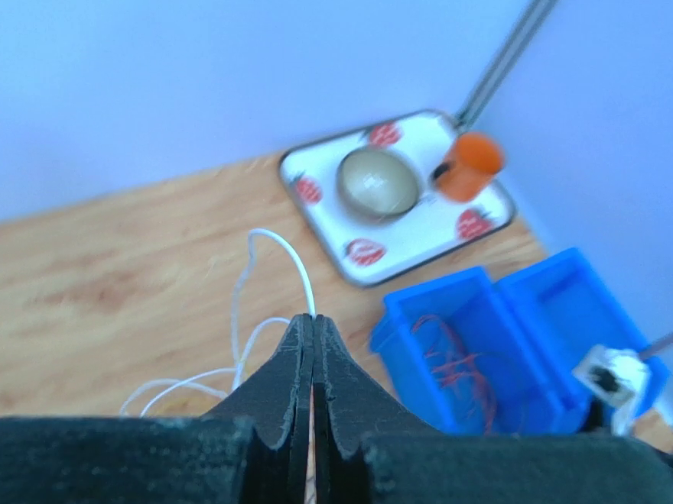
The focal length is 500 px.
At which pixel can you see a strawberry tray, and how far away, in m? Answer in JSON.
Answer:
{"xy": [323, 175], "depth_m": 0.810}

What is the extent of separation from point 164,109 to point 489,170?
50.0 centimetres

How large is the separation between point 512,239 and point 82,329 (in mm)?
673

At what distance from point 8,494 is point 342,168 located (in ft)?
2.395

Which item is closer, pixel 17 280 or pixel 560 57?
pixel 17 280

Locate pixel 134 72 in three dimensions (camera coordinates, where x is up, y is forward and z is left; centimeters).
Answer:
(20.3, 55.4, 22.8)

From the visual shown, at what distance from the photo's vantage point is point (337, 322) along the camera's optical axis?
69.5 cm

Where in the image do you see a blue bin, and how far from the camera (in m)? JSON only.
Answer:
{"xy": [508, 330], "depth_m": 0.629}

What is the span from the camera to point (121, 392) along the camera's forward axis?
1.900ft

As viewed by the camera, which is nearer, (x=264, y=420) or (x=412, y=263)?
(x=264, y=420)

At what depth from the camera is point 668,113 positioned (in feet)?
2.275

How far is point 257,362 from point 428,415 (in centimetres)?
22.4

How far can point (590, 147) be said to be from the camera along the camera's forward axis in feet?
2.646

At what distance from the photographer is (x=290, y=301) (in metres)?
0.693

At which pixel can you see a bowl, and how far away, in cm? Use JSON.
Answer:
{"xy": [378, 180], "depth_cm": 79.1}

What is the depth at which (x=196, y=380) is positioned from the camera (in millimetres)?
608

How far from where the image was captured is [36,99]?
52.0 cm

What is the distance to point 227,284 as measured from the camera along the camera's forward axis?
682 millimetres

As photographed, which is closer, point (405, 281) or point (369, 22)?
point (369, 22)

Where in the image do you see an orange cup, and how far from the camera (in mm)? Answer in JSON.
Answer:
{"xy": [469, 167], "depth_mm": 829}

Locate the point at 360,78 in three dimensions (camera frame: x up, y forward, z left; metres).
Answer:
(0.264, 0.763, -0.036)

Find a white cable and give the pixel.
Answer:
(282, 244)
